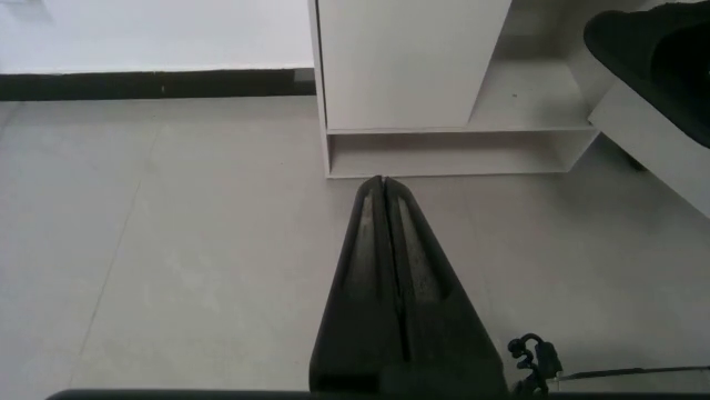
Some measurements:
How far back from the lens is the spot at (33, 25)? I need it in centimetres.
62.6 cm
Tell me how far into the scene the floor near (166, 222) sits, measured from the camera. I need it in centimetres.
59.4 cm
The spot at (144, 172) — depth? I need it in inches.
25.6 in
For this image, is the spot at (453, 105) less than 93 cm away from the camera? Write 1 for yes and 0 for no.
1
